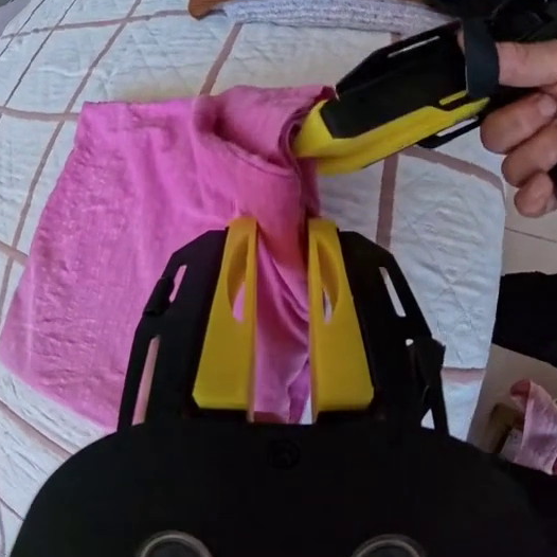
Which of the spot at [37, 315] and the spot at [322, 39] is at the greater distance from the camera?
The spot at [322, 39]
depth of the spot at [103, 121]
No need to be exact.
Roughly 0.32 metres
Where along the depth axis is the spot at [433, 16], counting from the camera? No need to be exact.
Roughly 0.29 metres
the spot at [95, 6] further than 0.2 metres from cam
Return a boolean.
True
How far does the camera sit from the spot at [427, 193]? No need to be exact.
Roughly 0.33 metres
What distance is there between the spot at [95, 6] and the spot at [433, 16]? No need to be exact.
Roughly 0.76 metres
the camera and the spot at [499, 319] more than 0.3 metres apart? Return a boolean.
True
